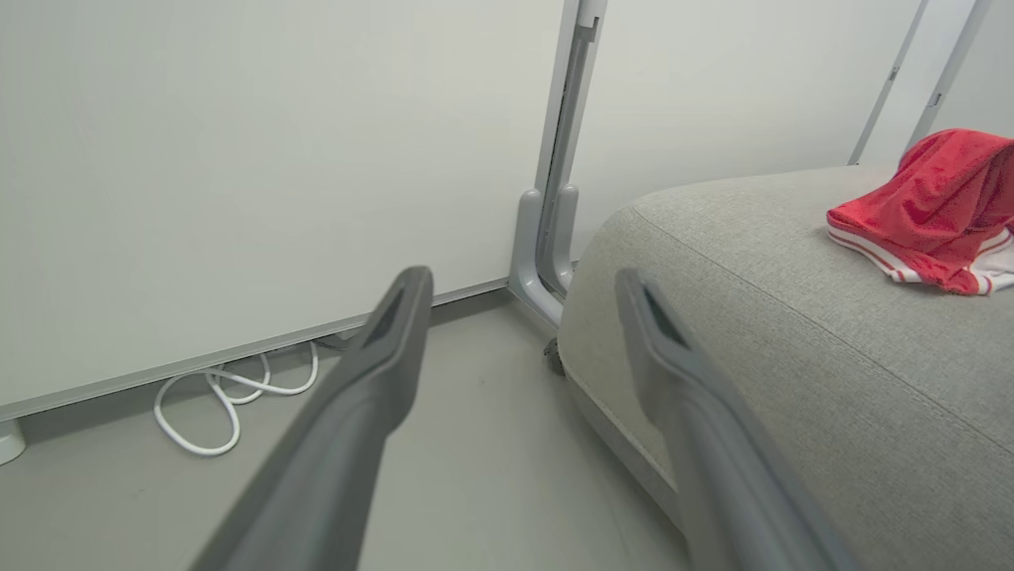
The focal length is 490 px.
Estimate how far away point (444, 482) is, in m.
0.571
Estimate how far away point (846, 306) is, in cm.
36.9
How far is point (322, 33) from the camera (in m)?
0.497
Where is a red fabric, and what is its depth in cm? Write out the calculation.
Pixel: (962, 193)
Edge pixels: (937, 133), (957, 292)
Size in pixels = √((957 − 937)² + (292 − 133)²) = 160 px
Physical size ≈ 13.2 cm
Depth = focal length × physical size / size in pixels = 490 × 13.2 / 160 = 40.4 cm
